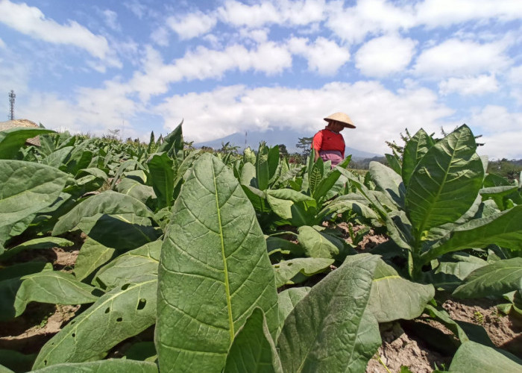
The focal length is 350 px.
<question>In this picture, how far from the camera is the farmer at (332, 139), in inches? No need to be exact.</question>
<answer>around 181 inches</answer>
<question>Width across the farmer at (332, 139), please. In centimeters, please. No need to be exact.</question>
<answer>around 39 centimeters</answer>
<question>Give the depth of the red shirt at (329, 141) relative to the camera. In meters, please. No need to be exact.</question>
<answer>around 4.57 meters</answer>
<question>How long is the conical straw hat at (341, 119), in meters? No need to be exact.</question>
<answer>around 0.41 meters</answer>
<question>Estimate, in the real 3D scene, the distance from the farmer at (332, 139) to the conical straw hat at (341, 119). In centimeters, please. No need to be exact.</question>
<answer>around 46 centimeters</answer>
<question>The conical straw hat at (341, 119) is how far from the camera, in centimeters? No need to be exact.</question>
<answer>around 488 centimeters</answer>
